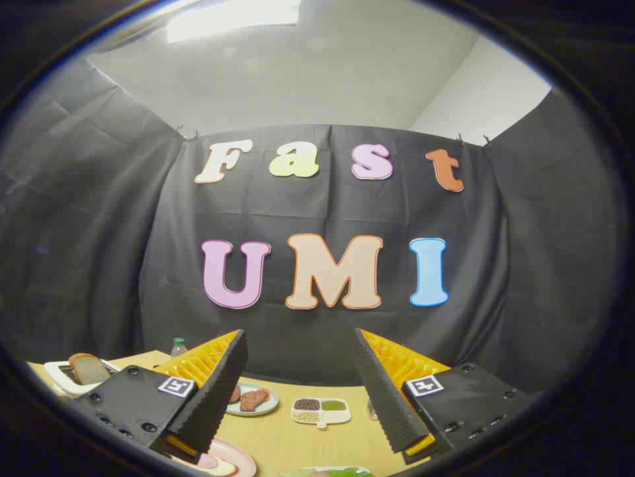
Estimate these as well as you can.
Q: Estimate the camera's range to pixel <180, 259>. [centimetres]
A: 81.8 centimetres.
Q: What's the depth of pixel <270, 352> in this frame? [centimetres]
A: 70.2 centimetres.
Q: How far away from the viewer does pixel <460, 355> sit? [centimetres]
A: 61.9 centimetres.
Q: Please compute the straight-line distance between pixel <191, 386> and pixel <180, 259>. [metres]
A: 0.945 metres.
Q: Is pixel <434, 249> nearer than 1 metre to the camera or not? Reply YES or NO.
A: YES.
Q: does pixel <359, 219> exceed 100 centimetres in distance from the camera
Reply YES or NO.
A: NO.
